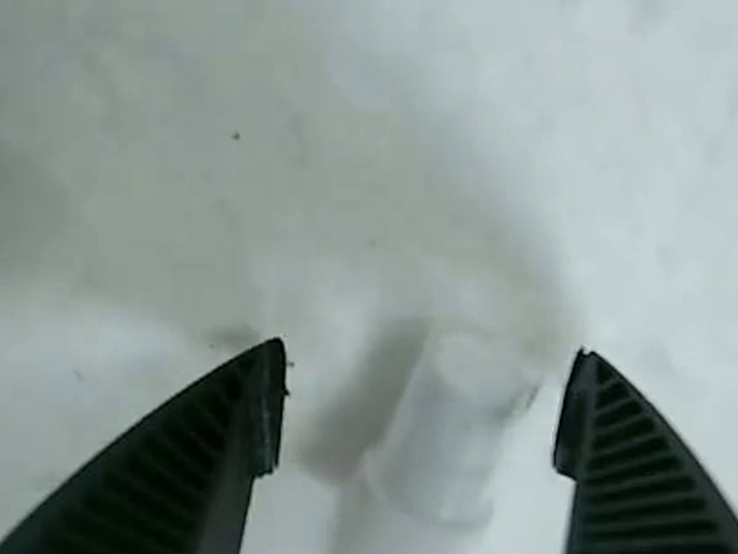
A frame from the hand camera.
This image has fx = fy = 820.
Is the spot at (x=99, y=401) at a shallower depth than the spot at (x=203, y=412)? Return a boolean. False
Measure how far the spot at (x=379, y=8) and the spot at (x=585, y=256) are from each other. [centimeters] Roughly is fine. 5 cm.
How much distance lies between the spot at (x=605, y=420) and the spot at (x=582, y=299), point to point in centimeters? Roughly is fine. 2 cm.
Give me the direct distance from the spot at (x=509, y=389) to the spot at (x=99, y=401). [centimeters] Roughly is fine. 6 cm.
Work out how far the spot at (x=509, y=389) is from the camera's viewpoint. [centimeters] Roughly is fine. 12 cm.
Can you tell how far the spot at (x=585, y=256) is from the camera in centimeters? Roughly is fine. 12 cm.
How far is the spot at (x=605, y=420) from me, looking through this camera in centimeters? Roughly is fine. 11 cm.
